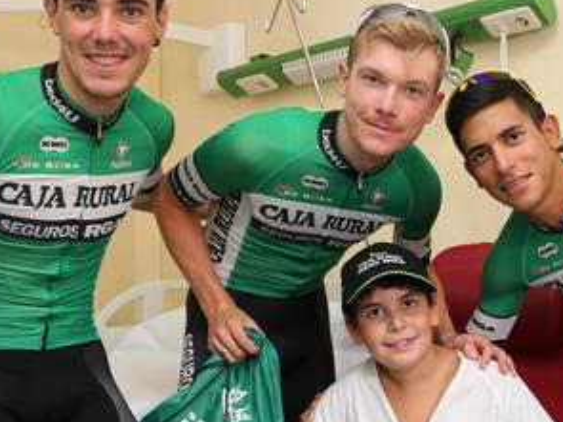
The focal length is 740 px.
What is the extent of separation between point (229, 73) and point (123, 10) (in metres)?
1.79

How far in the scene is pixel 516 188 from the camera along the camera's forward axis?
1413 mm

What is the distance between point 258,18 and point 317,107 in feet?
1.96

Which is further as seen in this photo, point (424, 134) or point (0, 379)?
point (424, 134)

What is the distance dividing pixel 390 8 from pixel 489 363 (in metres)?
0.74

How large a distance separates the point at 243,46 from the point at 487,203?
4.86 feet

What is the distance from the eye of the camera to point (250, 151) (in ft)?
5.24

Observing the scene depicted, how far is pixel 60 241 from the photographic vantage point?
1.44 meters

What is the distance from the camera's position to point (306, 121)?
1.64 meters

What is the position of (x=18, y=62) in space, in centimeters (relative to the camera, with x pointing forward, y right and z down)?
(370, -121, -69)

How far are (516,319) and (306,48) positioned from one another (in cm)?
136

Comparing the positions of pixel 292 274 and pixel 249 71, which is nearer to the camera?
pixel 292 274

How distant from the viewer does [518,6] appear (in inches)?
81.0

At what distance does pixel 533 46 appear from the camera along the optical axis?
2.17 meters

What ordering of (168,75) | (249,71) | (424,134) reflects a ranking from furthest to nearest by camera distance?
(168,75)
(249,71)
(424,134)

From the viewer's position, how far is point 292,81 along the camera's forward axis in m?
2.91

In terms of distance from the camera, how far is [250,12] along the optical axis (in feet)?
10.8

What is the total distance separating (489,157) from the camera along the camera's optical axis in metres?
1.44

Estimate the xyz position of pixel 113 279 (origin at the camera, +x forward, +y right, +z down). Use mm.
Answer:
(3843, -827, 349)

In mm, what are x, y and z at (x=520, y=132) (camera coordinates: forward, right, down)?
(1428, 477, -158)

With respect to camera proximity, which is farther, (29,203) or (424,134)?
(424,134)

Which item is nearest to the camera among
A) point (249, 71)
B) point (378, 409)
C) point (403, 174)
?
point (378, 409)

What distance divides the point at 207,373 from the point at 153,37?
0.65m
